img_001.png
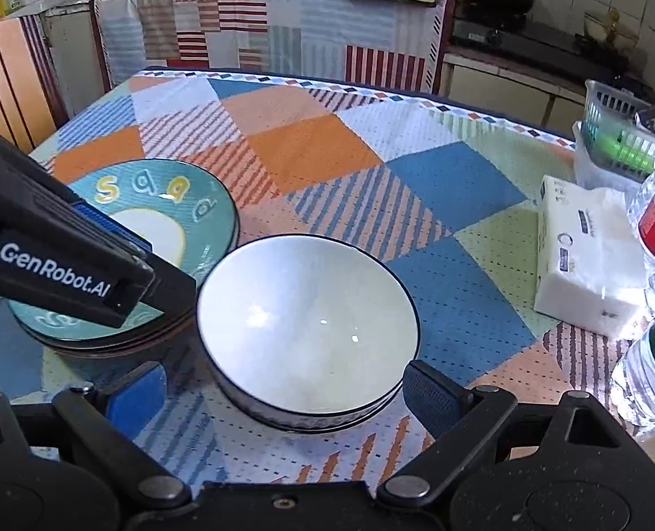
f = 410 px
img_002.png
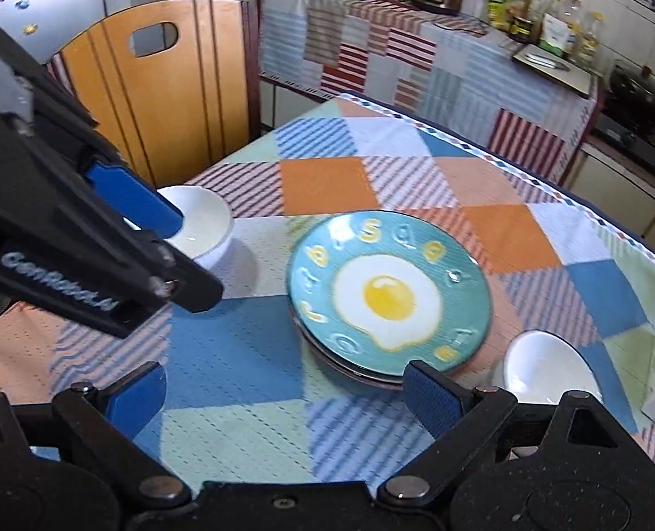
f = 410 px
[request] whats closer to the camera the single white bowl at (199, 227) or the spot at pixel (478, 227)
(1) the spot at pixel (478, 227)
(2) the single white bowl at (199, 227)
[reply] (2) the single white bowl at (199, 227)
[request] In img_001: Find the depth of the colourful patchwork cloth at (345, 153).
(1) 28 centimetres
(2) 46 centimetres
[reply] (2) 46 centimetres
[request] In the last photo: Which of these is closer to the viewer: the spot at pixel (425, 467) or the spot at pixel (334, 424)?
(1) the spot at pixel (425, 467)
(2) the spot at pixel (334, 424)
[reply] (1) the spot at pixel (425, 467)
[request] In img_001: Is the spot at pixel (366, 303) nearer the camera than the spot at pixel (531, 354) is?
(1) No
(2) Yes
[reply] (2) Yes
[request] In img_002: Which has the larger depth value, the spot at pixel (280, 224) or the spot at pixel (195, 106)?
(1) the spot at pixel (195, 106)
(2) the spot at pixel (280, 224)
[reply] (1) the spot at pixel (195, 106)
